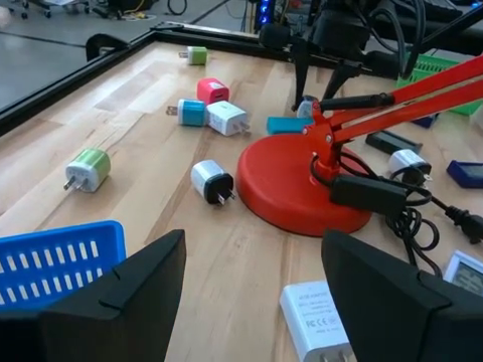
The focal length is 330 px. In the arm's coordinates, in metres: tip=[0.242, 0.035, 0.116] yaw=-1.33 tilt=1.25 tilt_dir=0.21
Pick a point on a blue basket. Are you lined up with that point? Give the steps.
Blue basket: at (17, 272)
Spot straight below the gripper: below the picture
Error right in the picture ≈ -0.138 m
Error up in the picture ≈ 0.053 m
Picture right, in the arm's axes = (cos(yaw), sin(yaw)) = (cos(-1.33), sin(-1.33)) = (0.238, -0.971)
Picture up, in the arm's axes = (-sin(yaw), cos(yaw)) = (0.971, 0.238)
Move = error right × picture right + error up × picture up = -0.138 × (0.238, -0.971) + 0.053 × (0.971, 0.238) = (0.019, 0.147) m
New position = tip + move = (0.242, 0.035) + (0.019, 0.147) = (0.261, 0.182) m
Distance to move = √(0.019² + 0.147²) = 0.148 m
Lined up (within 0.02 m)? 0.148 ≥ 0.02, so no
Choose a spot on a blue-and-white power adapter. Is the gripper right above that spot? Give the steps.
Blue-and-white power adapter: at (189, 111)
Spot straight below the gripper: below the picture
Error right in the picture ≈ -0.052 m
Error up in the picture ≈ 0.318 m
Picture right, in the arm's axes = (cos(yaw), sin(yaw)) = (cos(-1.33), sin(-1.33)) = (0.238, -0.971)
Picture up, in the arm's axes = (-sin(yaw), cos(yaw)) = (0.971, 0.238)
Move = error right × picture right + error up × picture up = -0.052 × (0.238, -0.971) + 0.318 × (0.971, 0.238) = (0.296, 0.126) m
New position = tip + move = (0.242, 0.035) + (0.296, 0.126) = (0.538, 0.161) m
Distance to move = √(0.296² + 0.126²) = 0.322 m
Lined up (within 0.02 m)? 0.322 ≥ 0.02, so no
